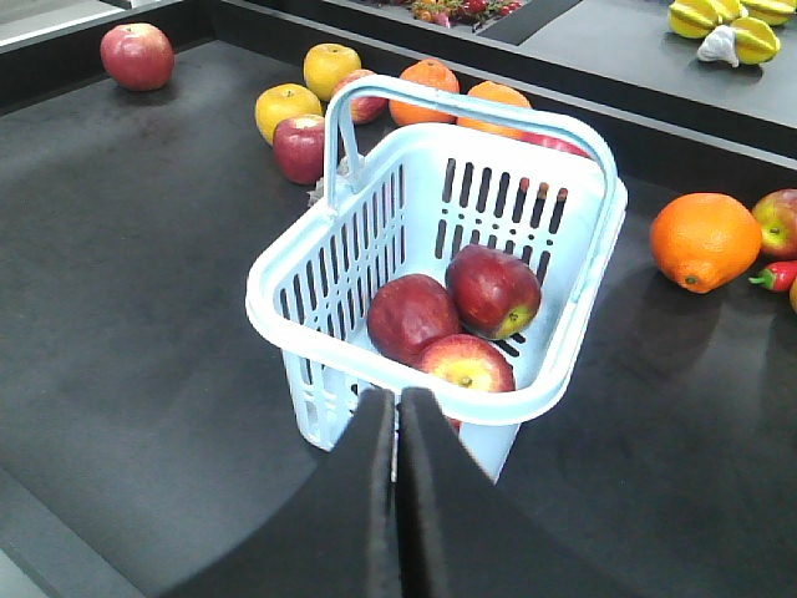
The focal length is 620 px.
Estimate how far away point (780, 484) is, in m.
0.46
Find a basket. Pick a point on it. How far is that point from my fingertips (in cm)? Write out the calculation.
Where the fingertips would meet: at (406, 427), depth ≈ 12.0 cm
Basket: at (268, 293), depth ≈ 37.6 cm
Forward = object depth - fingertip depth = 37.6 - 12.0 = 25.6 cm
Right of the fingertips ≈ -8.4 cm
Down from the fingertips ≈ -1.8 cm
Distance = sqrt(forward^2 + right^2 + down^2) = sqrt(25.6^2 + (-8.4)^2 + (-1.8)^2) = 27.0 cm
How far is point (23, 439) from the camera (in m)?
0.45
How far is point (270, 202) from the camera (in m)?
0.70
